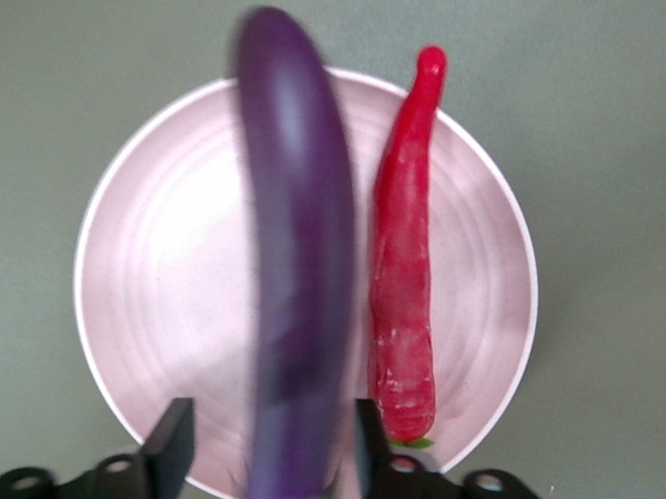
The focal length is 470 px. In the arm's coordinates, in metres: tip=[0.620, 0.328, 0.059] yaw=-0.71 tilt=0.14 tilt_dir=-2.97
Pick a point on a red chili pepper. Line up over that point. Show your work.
Red chili pepper: pixel (402, 385)
Spot straight below the gripper: (273, 421)
Gap right in the image ≈ 0.049 m
Gap up in the image ≈ -0.002 m
Image right, in the arm's axes = (cos(yaw), sin(yaw)) = (cos(-0.71), sin(-0.71)) = (0.758, -0.652)
Image up, in the arm's axes = (-sin(yaw), cos(yaw)) = (0.652, 0.758)
Move = gap right × image right + gap up × image up = 0.049 × (0.758, -0.652) + (-0.002) × (0.652, 0.758) = (0.036, -0.033) m
Goal = tip + move = (0.620, 0.328) + (0.036, -0.033) = (0.656, 0.295) m
Length of the move = √(0.036² + (-0.033)²) = 0.049 m
Lined up to begin with (within 0.02 m)? 0.049 ≥ 0.02, so no
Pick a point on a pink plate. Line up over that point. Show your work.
Pink plate: pixel (164, 263)
Spot straight below the gripper: (273, 421)
Gap right in the image ≈ -0.058 m
Gap up in the image ≈ 0.044 m
Image right, in the arm's axes = (cos(yaw), sin(yaw)) = (cos(-0.71), sin(-0.71)) = (0.758, -0.652)
Image up, in the arm's axes = (-sin(yaw), cos(yaw)) = (0.652, 0.758)
Move = gap right × image right + gap up × image up = -0.058 × (0.758, -0.652) + 0.044 × (0.652, 0.758) = (-0.015, 0.071) m
Goal = tip + move = (0.620, 0.328) + (-0.015, 0.071) = (0.605, 0.399) m
Length of the move = √((-0.015)² + 0.071²) = 0.073 m
Lined up to begin with (within 0.02 m)? 0.073 ≥ 0.02, so no
